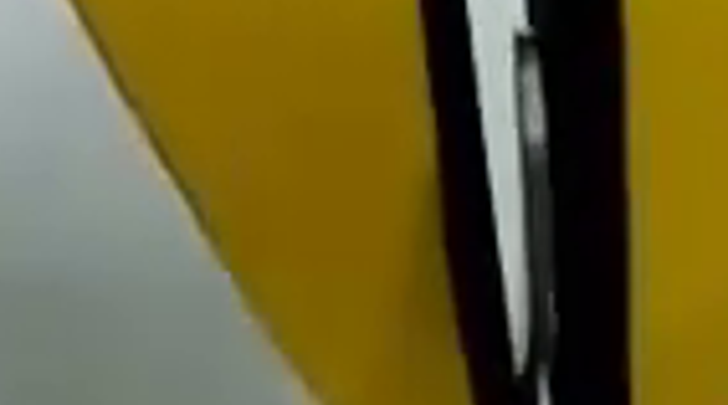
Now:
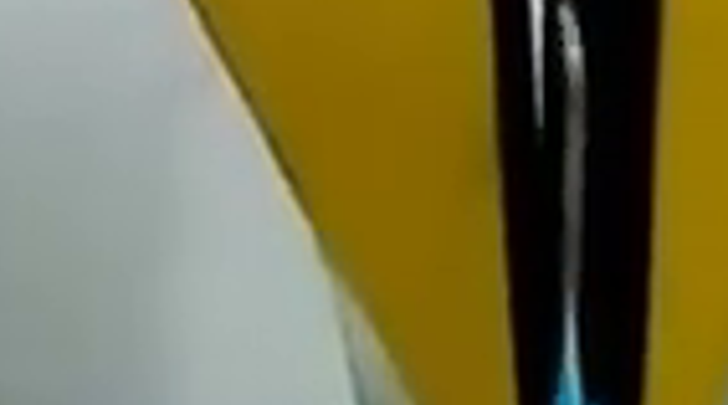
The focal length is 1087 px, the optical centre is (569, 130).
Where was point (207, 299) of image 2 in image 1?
hidden
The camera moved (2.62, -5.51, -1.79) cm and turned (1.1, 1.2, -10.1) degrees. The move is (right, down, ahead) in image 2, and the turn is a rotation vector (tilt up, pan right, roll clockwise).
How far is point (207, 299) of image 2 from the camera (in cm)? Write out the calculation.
Same point in image 1: hidden, so can't triangulate
Estimated depth ~ 24.8 cm
